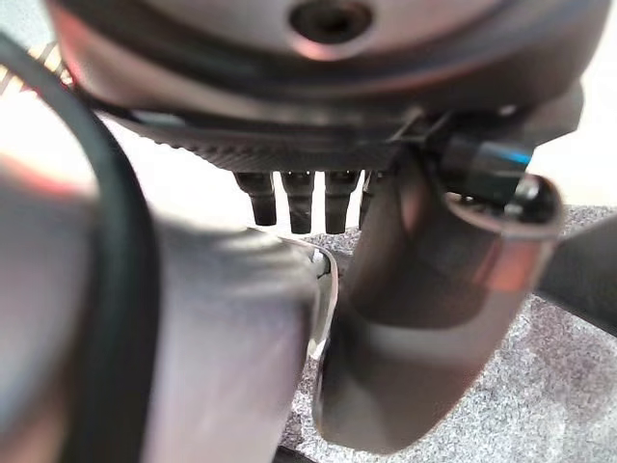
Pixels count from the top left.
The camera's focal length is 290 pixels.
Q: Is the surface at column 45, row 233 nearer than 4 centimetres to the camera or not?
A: no
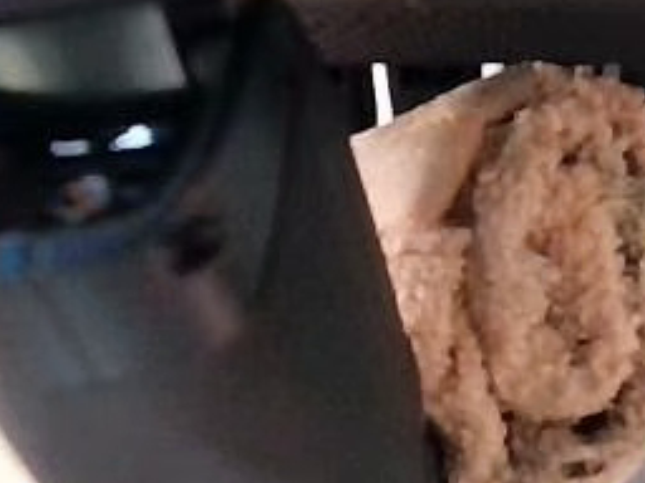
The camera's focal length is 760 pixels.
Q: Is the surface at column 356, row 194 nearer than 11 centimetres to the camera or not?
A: yes
